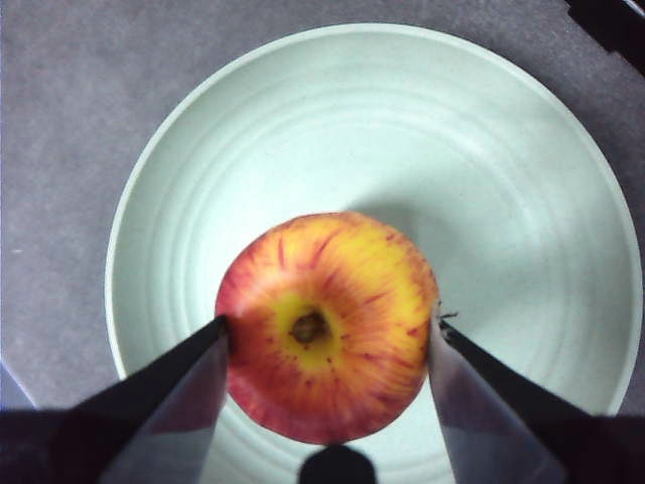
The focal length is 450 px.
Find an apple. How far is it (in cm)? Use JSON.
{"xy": [328, 301], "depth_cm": 12.1}
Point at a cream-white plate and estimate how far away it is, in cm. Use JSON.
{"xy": [404, 125], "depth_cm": 18.0}
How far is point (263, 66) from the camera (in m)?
0.173
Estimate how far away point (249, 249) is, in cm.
13.3
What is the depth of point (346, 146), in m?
0.187
